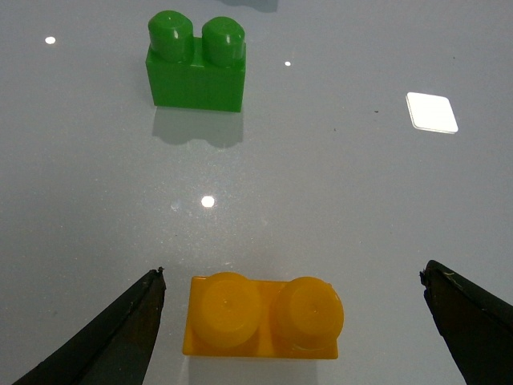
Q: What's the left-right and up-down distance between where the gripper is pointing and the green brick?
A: 48 millimeters to the left and 36 millimeters up.
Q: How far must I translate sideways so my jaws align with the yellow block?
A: 15 millimeters to the left.
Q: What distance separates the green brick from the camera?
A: 206 millimeters.
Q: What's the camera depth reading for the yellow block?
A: 114 millimeters.
